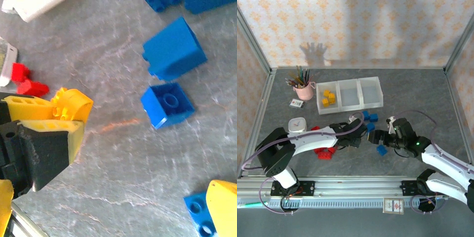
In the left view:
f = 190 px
How far back from the lens is pixel [65, 34] in millimeters? Just the number.
=> 299
Give me the depth of the grey table at [112, 163]. (Unit: millimeters) Just the number.
=> 220
How far away from the viewer does pixel [227, 84] sit in millimeters? Just the number.
=> 158
Which object lies further away from the lens, pixel [129, 10] or pixel [158, 46]?
=> pixel [129, 10]
Say the depth of pixel [8, 147]. (Unit: millimeters) Just the number.
=> 128
Estimate depth: pixel [67, 121]. (Unit: millimeters) Just the number.
=> 174
camera to pixel [231, 131] distance pls
(Unit: millimeters) Just the number.
=> 153
